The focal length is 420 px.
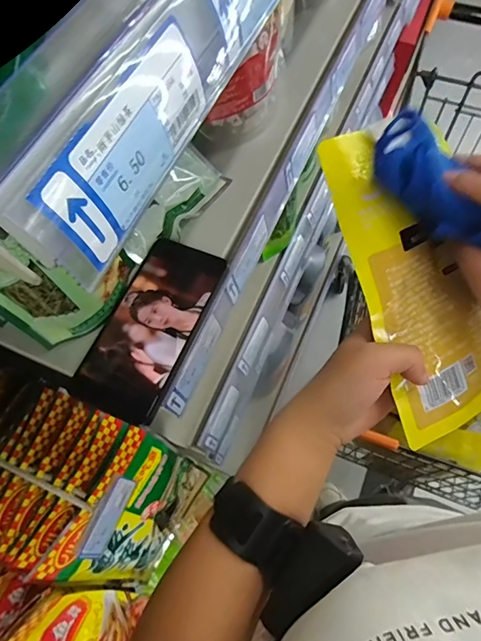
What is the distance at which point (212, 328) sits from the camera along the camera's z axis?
15.55 inches

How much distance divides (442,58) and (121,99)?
2.799 ft

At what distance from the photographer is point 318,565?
0.829 ft

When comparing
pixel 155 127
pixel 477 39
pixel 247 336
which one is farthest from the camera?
pixel 477 39

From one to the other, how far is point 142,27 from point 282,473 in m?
0.25

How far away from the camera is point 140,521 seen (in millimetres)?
571

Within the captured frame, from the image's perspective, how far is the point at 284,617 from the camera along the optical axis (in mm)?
252

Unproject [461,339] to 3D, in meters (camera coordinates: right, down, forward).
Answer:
(0.162, 0.014, 0.309)

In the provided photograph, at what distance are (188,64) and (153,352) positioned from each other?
0.23m

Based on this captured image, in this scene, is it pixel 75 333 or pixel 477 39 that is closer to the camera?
pixel 75 333

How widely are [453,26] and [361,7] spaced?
319 millimetres

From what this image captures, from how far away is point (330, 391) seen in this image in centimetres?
28.0

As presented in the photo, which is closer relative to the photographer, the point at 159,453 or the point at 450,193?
the point at 450,193

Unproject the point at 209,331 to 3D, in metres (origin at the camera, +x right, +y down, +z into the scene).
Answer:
(-0.029, 0.010, 0.394)

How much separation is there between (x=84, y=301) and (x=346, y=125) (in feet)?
2.40

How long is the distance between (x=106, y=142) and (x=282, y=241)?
551 millimetres

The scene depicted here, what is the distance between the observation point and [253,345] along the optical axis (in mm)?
657

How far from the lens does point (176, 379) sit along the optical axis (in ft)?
1.18

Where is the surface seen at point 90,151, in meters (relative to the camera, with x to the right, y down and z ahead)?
(-0.050, -0.057, 0.141)

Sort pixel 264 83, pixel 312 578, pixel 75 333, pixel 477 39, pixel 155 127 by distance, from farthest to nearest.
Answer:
1. pixel 477 39
2. pixel 264 83
3. pixel 75 333
4. pixel 312 578
5. pixel 155 127

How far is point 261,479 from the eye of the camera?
277mm

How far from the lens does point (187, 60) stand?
17.0 centimetres
